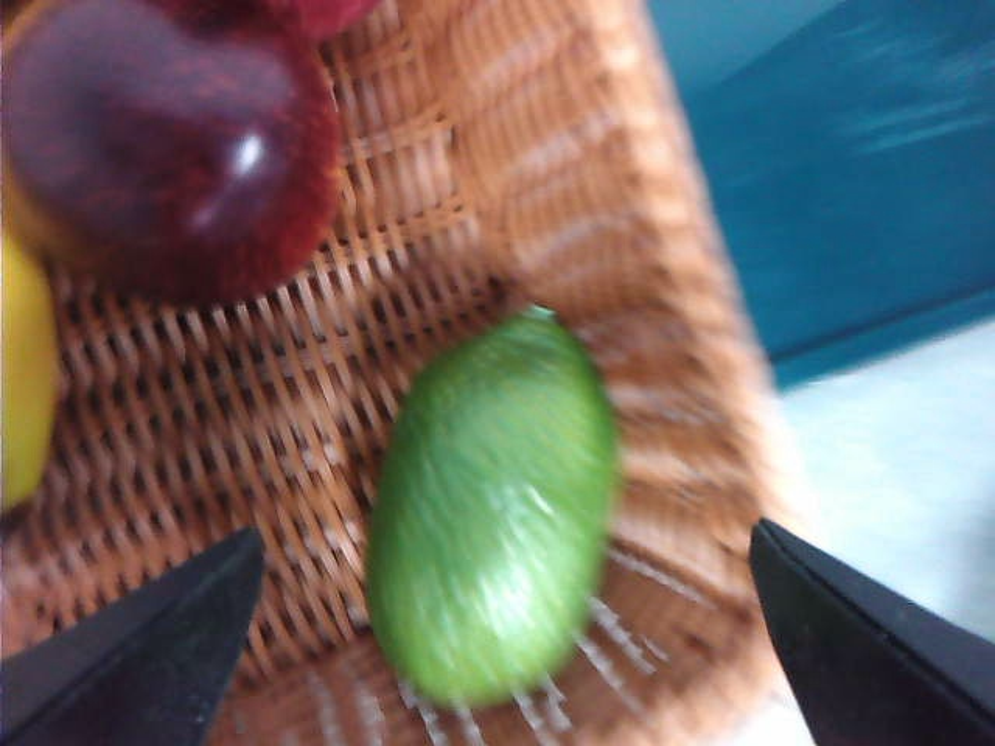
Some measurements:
**What is the depth gap between the gripper fingertips and the yellow fruit, along the approach direction only in centimetres? Round it. Reply in plain English.**
The yellow fruit: 3 centimetres.

**which direction should the robot hand go, and how much, to face the yellow fruit straight on
(Unit: centimetres) Round it. Reply in plain English.**
Translate 10 centimetres left and 2 centimetres up.

